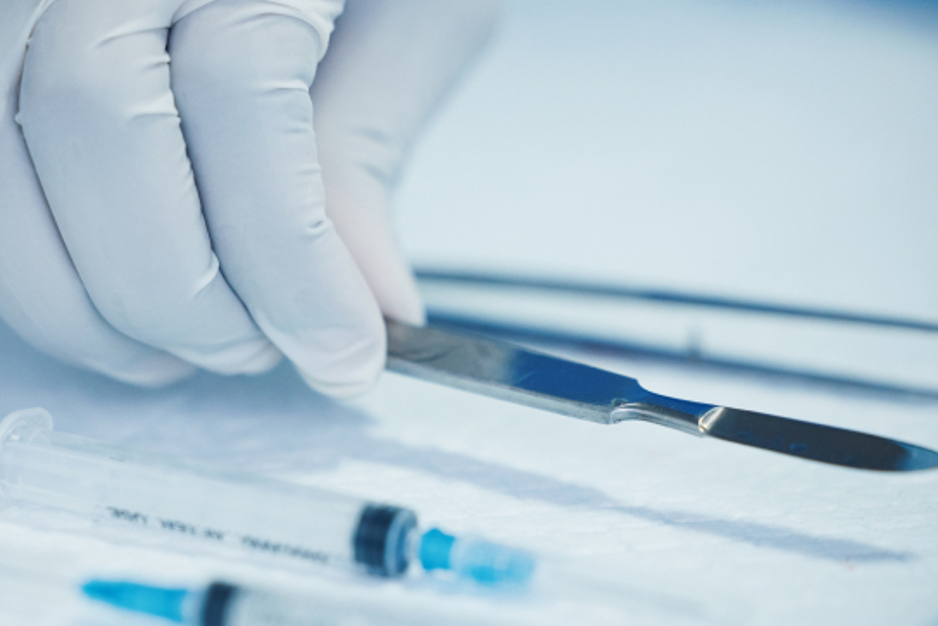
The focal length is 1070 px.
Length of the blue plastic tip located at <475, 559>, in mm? close to 15mm
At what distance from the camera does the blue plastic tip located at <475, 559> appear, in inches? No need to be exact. Depth: 5in.
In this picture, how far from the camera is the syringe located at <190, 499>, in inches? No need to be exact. About 6in.
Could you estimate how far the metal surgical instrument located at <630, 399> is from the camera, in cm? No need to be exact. Close to 15cm.
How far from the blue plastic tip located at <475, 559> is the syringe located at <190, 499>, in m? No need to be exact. Estimated: 0.04m.
